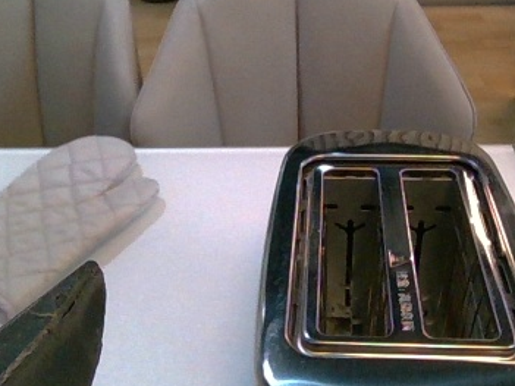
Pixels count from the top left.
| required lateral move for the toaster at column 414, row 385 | right |
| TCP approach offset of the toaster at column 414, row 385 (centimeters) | 9.4 |
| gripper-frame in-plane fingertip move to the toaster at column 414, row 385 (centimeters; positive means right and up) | 4.3, -14.5 |
